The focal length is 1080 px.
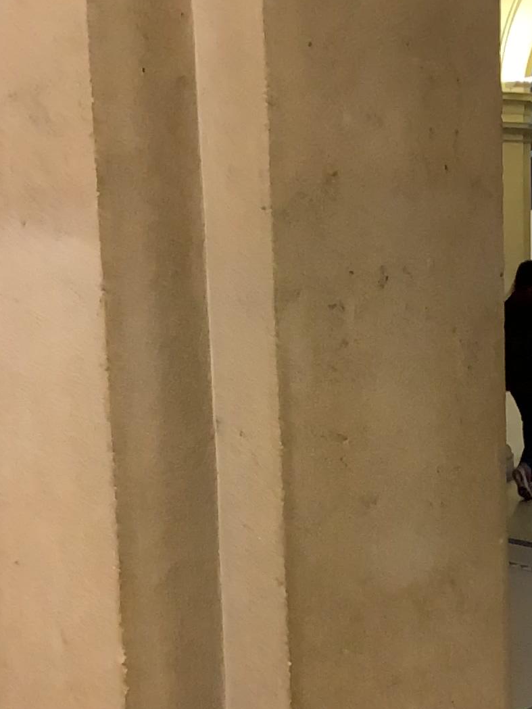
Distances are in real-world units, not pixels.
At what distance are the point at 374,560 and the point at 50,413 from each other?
0.59 meters

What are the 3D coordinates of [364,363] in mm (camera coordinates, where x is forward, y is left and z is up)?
(1764, -162, -15)

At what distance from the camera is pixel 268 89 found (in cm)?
162

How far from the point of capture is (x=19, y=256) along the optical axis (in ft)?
6.11

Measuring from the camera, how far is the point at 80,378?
1.75 m

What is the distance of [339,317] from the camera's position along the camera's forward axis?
1.73 meters

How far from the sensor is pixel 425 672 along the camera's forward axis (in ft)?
6.11

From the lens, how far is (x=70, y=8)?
169cm

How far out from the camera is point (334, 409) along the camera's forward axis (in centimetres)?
173

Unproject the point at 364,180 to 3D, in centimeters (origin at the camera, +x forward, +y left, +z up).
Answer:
(175, -16, 28)

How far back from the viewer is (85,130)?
1.69 metres

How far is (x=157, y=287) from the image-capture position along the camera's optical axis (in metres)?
1.71

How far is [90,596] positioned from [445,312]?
761 mm

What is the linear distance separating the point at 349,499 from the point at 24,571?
0.61 m

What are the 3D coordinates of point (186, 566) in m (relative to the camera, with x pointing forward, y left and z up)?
(1.81, 0.13, -0.36)
